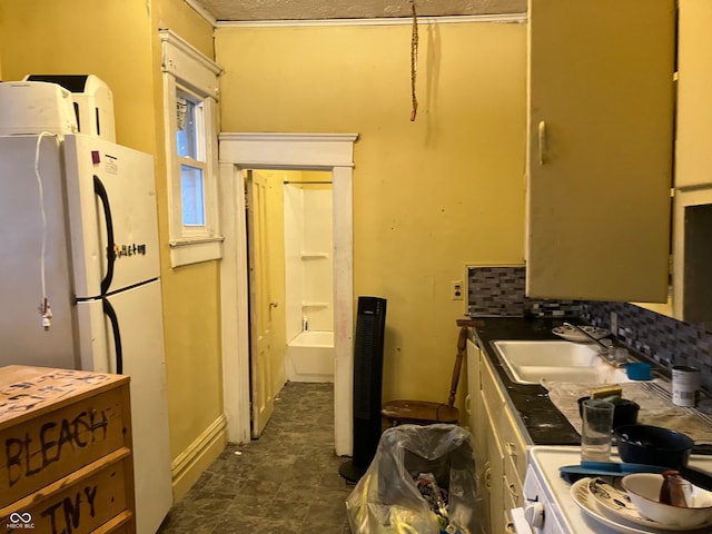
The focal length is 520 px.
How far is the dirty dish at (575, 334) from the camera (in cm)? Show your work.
Edge pixels: (551, 330), (607, 336)
Real span ≈ 28.8 cm
Span in pixels = √((607 − 551)² + (336 − 330)²) = 56 px
Depth = focal length × real span / span in pixels = 520 × 28.8 / 56 = 267.4 cm
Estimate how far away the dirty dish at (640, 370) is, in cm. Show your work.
Edge pixels: (625, 371), (652, 371)
Real span ≈ 9.9 cm
Span in pixels = 652 − 625 = 27 px
Depth = focal length × real span / span in pixels = 520 × 9.9 / 27 = 190.7 cm
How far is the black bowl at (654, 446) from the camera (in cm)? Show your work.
Edge pixels: (614, 435), (694, 445)
Real span ≈ 18.8 cm
Span in pixels = √((694 − 614)² + (445 − 435)²) = 81 px
Depth = focal length × real span / span in pixels = 520 × 18.8 / 81 = 120.7 cm
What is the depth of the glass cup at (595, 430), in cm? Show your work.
Edge pixels: (598, 399), (595, 462)
Real span ≈ 15.3 cm
Span in pixels = √((598 − 595)² + (462 − 399)²) = 63 px
Depth = focal length × real span / span in pixels = 520 × 15.3 / 63 = 126.3 cm
